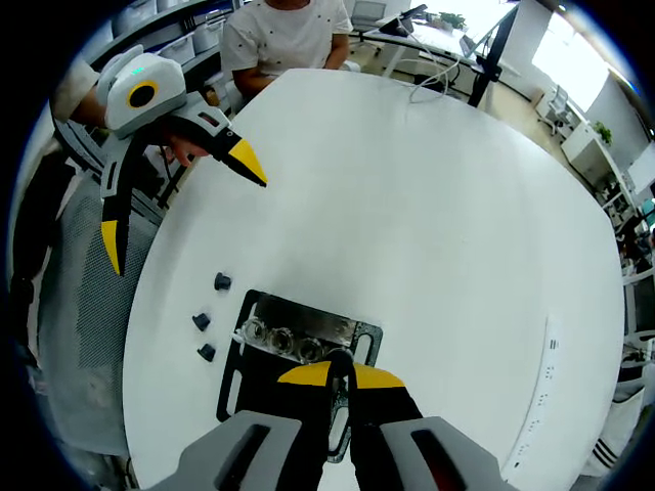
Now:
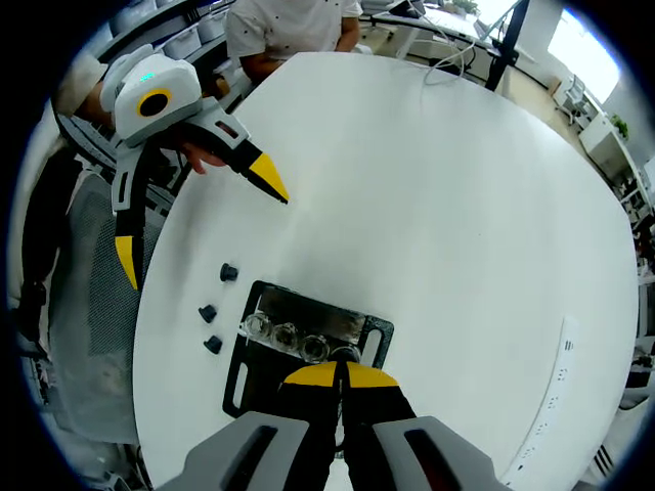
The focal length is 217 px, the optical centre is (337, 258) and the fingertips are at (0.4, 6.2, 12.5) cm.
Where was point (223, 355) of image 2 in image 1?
[216, 362]
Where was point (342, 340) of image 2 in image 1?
[335, 342]
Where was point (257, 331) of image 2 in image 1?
[253, 337]
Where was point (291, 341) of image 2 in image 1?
[287, 344]
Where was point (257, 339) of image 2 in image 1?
[253, 343]
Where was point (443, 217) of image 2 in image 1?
[425, 227]
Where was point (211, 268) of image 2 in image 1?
[204, 277]
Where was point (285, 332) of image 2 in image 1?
[281, 336]
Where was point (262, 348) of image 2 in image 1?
[258, 352]
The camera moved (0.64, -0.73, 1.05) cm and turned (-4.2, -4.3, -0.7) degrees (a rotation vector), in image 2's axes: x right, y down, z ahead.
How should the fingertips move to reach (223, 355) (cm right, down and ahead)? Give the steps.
Same point in image 1: (216, 362)
Lens distortion: too large to triangulate
Depth ≈ 18.4 cm
Right of the camera ≈ -11.6 cm
Down from the camera ≈ 9.9 cm
Offset = (right, down, depth) - fingertips = (-11.6, 9.9, 18.4) - (0.4, 6.2, 12.5) = (-12.0, 3.7, 5.9) cm
Would closing now pinch that exact spot? no
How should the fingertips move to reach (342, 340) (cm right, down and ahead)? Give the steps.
Same point in image 1: (335, 342)
Lens distortion: small
With the camera's turn undone = (335, 342) rotated by (4.2, 4.3, 0.7) degrees = (350, 324)
Shift in y = 324 - 340 = -16 px
Pixels from centre = 324 - 258 = 66 px
Depth = (focal length × move down - pixels from centre × move ahead) / shift = (217 × (-0.73) - 66 × 1.05) / (-16) = (-158.41 - 69.3) / (-16) = -227.71 / (-16) = 14.2 cm
Right of the camera ≈ 0.3 cm
Down from the camera ≈ 5.6 cm
Offset = (right, down, depth) - fingertips = (0.3, 5.6, 14.2) - (0.4, 6.2, 12.5) = (-0.1, -0.6, 1.7) cm
Would closing now pinch that exact spot? no
